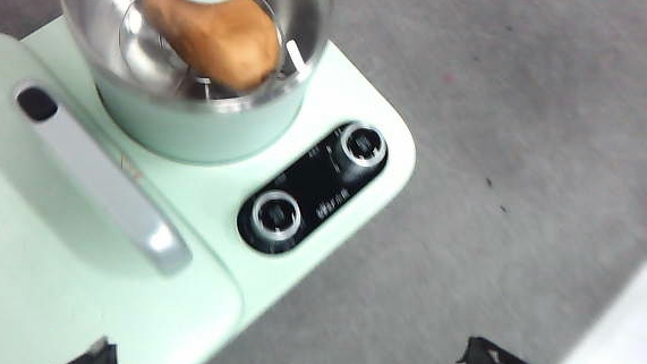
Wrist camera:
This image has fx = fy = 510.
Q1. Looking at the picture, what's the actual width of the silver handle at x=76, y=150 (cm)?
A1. Somewhere near 2.2cm.

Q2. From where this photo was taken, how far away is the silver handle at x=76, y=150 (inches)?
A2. Somewhere near 11.2in.

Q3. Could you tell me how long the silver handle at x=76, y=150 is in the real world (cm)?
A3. Looks like 13.4cm.

